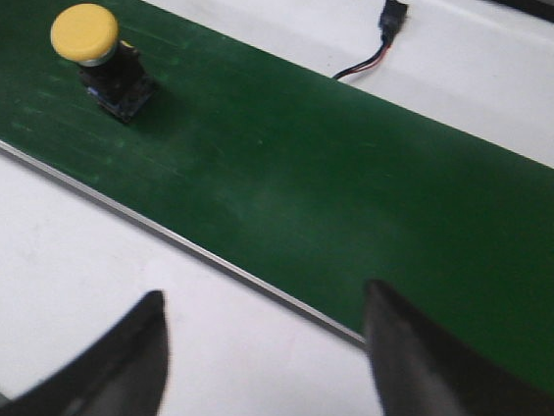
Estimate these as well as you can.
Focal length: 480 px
Please tell me the depth of the point at column 485, row 98 as seen from the camera. (Unit: cm) -> The point at column 485, row 98 sits about 39.3 cm away.
Please tell me the depth of the point at column 388, row 3 as seen from the camera. (Unit: cm) -> The point at column 388, row 3 sits about 41.2 cm away.
Please tell me the depth of the point at column 179, row 195 as seen from the camera. (Unit: cm) -> The point at column 179, row 195 sits about 30.5 cm away.
Please tell me the depth of the point at column 242, row 371 as seen from the camera. (Unit: cm) -> The point at column 242, row 371 sits about 34.0 cm away.
